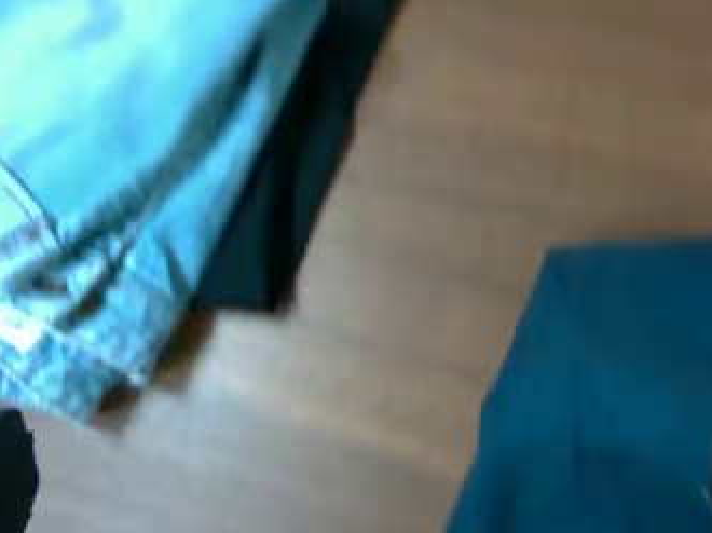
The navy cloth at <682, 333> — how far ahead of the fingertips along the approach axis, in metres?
0.217

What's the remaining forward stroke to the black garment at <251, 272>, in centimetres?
24.4

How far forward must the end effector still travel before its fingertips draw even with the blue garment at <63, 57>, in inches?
12.0

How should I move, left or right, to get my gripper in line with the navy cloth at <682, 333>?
right

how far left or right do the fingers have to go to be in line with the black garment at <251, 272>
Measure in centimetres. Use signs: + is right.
-6.7

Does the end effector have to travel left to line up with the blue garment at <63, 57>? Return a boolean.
True

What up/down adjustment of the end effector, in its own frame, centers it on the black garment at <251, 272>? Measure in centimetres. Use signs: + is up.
-12.6

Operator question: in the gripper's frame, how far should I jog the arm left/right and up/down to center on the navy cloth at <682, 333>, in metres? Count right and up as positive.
[0.154, -0.145]

